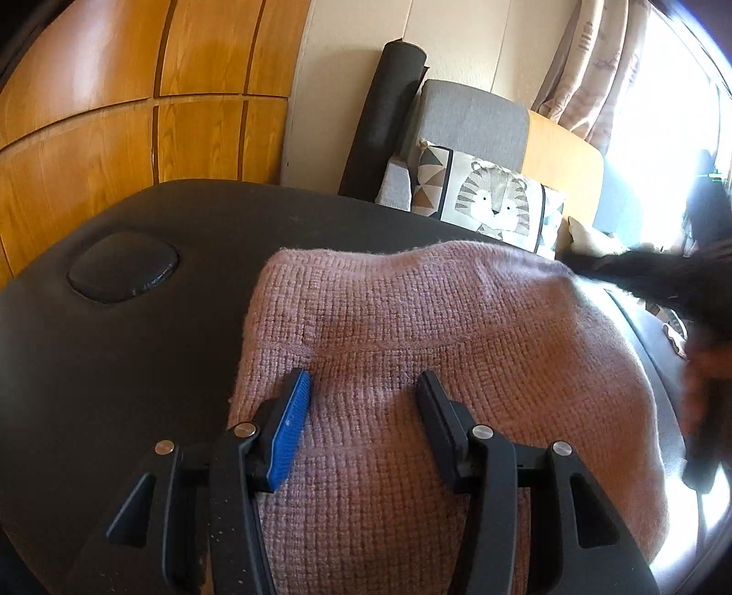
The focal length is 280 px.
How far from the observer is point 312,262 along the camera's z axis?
0.491ft

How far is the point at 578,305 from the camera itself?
134mm

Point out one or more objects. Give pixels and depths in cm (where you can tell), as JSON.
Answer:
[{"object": "dark padded table", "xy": [114, 365]}, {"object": "tiger cushion", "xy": [494, 202], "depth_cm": 69.1}, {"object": "round dark plug", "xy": [124, 267], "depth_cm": 19.9}, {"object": "grey chair", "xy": [476, 118], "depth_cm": 69.5}, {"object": "black rolled mat", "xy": [389, 110], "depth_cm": 75.9}, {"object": "pink knitted sweater", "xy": [457, 330], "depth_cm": 13.0}]

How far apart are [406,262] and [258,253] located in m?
0.152

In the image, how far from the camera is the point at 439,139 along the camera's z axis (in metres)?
0.740

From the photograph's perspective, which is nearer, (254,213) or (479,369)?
(479,369)

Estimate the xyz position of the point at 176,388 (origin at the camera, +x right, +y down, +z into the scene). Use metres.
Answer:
(-0.105, 0.047, 0.131)

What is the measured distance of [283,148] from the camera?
41.02 inches

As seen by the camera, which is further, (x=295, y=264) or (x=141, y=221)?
(x=141, y=221)

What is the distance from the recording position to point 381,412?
0.337 feet

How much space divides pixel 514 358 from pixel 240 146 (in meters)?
0.915

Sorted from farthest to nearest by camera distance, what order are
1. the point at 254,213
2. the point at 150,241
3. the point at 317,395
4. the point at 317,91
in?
the point at 317,91, the point at 254,213, the point at 150,241, the point at 317,395

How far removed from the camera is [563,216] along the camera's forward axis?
2.474 ft

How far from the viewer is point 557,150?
679 millimetres

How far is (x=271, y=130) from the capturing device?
2.853 ft

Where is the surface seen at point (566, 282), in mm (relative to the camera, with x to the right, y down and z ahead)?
(134, -15, 147)

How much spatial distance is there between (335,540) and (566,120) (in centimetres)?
133.1

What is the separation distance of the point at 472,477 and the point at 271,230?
28.9 cm
